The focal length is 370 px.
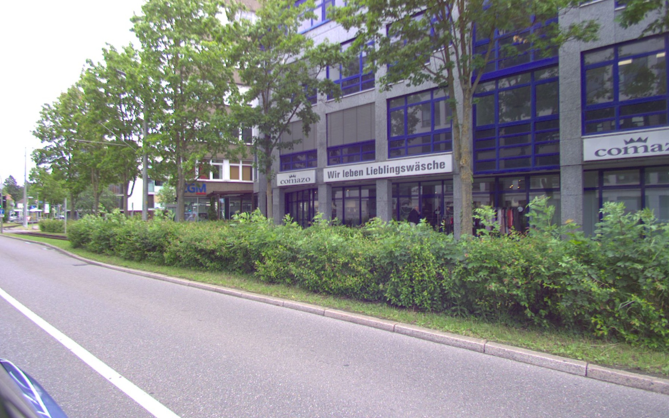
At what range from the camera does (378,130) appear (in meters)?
17.4

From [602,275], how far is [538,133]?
11199 mm

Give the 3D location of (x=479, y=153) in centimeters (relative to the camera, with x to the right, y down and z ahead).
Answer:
(589, -221, 1509)

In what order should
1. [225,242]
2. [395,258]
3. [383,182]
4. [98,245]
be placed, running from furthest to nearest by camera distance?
[383,182]
[98,245]
[225,242]
[395,258]

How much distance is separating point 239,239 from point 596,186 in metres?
13.7

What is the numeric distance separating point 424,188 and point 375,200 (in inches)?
115

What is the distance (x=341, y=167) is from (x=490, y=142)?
22.9 ft

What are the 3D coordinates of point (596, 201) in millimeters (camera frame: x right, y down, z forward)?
(10177, -287, 14550)

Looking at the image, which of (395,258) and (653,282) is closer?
(653,282)

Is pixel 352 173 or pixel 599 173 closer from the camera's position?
pixel 599 173

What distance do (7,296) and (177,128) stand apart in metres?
14.4

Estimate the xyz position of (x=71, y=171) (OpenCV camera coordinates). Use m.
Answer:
(-24.39, -3.38, 33.19)

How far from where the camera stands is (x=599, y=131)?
12.3 meters

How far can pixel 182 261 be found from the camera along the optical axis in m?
10.1

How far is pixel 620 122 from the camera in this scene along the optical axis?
1190 centimetres

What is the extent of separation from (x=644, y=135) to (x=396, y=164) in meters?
8.40

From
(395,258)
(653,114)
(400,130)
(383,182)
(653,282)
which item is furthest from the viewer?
(400,130)

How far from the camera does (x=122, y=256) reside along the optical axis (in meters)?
12.1

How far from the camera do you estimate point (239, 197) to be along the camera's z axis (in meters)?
32.1

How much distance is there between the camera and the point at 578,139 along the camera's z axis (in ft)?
40.9

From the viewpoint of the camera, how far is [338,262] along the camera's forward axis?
6.50 m

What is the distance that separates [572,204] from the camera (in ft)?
41.3

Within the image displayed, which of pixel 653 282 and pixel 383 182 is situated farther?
pixel 383 182
